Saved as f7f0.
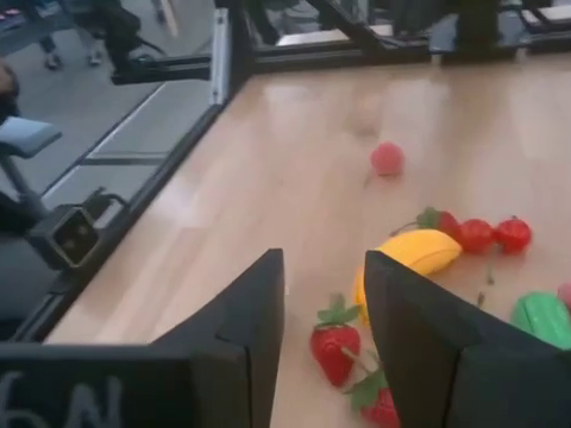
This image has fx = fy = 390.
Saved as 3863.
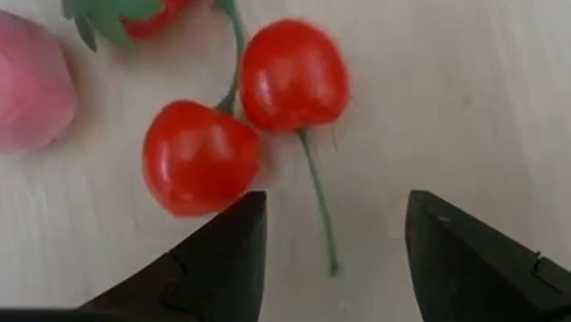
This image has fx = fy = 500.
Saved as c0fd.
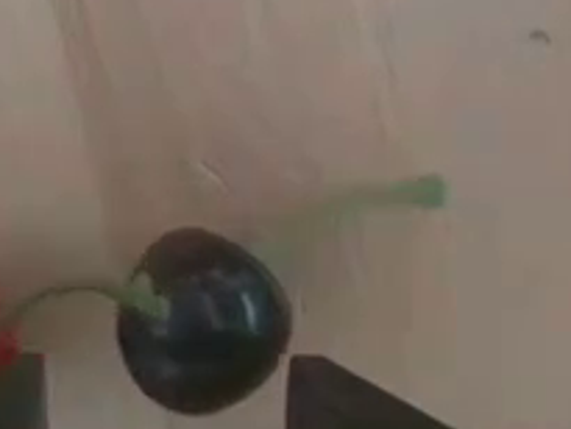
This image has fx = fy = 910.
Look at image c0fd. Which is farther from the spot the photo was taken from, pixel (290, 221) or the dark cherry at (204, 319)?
pixel (290, 221)
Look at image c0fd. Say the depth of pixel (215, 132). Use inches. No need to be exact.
~6 inches
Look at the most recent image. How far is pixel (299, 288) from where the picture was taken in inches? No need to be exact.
~6 inches
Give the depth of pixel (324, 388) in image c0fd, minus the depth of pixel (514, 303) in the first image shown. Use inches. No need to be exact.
-6 inches
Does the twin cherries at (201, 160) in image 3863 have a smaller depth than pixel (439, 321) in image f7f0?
nope
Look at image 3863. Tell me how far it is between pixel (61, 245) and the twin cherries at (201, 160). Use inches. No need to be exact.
~2 inches
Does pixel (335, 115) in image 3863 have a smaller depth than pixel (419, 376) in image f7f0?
nope
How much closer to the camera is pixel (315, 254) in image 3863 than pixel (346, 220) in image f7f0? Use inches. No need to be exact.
9 inches
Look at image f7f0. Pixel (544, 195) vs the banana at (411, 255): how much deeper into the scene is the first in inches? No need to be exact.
~2 inches
